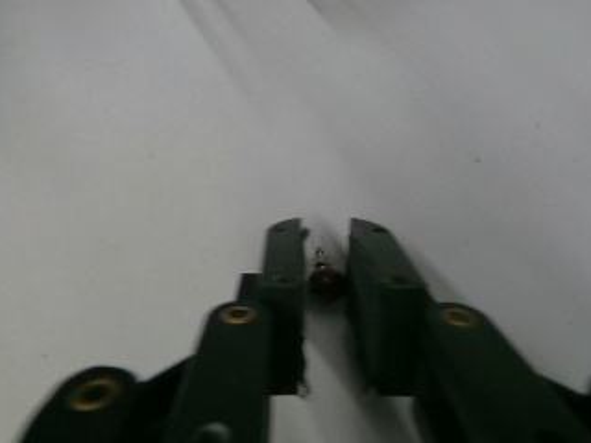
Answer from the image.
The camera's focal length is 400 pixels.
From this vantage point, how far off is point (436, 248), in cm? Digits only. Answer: 11.3
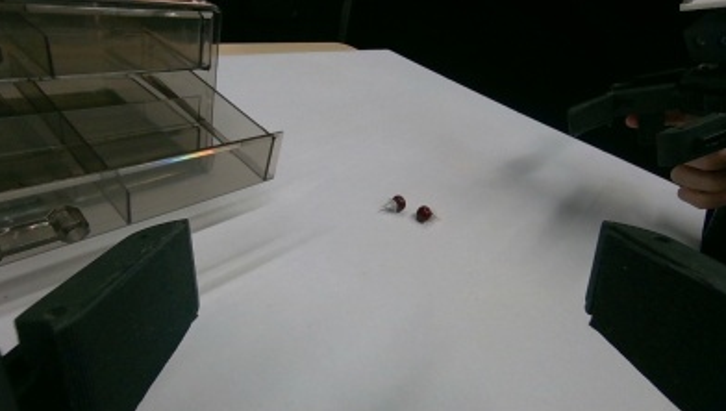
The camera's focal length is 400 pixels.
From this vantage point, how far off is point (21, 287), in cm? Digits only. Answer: 17.1
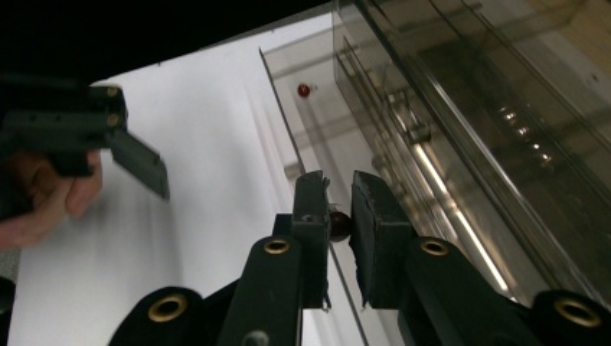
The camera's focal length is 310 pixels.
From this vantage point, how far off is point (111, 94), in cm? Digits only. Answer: 17.5
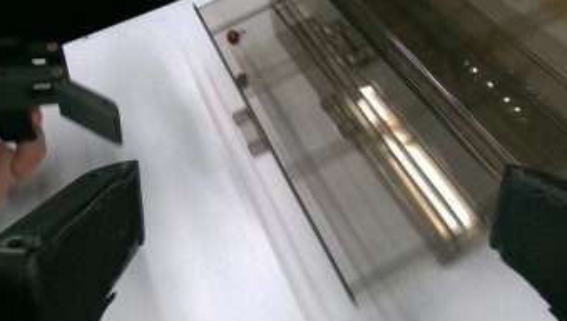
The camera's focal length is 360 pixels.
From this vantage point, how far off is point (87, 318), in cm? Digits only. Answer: 6.7
